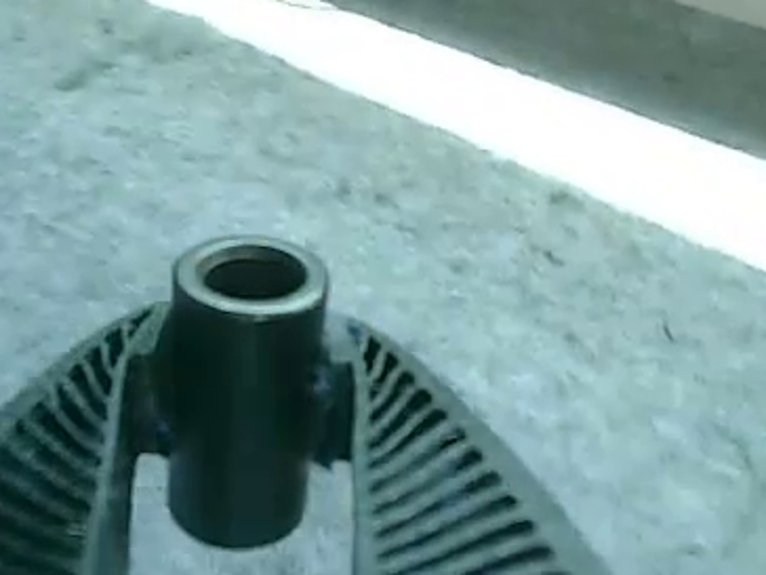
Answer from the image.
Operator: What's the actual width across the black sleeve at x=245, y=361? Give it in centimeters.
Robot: 2.1 cm
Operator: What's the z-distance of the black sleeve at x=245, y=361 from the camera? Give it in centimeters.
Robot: 10.8 cm
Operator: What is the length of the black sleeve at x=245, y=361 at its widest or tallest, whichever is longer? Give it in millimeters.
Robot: 38 mm
